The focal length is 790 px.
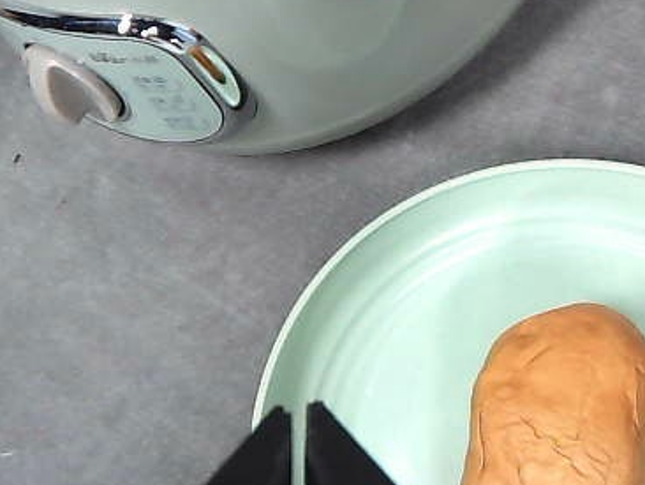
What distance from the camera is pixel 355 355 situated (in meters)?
0.298

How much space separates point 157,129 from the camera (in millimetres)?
294

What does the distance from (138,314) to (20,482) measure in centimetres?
8.5

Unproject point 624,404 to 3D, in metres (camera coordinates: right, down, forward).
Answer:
(0.081, 0.044, 0.218)

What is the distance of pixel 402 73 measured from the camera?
0.943 ft

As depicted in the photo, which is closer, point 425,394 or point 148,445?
point 425,394

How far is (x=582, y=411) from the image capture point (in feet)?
0.713

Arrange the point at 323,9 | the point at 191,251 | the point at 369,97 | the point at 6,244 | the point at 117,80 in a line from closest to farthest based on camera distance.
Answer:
the point at 323,9 < the point at 117,80 < the point at 369,97 < the point at 191,251 < the point at 6,244

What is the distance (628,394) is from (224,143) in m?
0.167

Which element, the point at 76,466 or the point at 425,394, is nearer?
the point at 425,394

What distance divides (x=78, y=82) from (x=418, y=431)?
0.562 feet

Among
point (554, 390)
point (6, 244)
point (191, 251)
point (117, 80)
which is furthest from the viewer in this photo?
point (6, 244)

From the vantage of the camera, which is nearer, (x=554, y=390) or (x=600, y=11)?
(x=554, y=390)

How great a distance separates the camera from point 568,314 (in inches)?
9.27

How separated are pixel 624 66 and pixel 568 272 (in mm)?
88

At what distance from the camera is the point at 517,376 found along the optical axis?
227 mm

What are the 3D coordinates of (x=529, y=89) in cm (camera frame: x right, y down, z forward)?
(8.3, -6.1, 32.3)

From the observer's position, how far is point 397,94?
29.6 cm

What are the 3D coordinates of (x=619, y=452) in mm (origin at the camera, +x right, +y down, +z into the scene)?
(78, 55, 212)

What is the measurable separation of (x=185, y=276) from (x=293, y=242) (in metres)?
0.051

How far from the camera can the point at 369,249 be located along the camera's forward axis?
294mm

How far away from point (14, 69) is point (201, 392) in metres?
0.218

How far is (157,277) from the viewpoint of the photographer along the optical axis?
34.8 centimetres
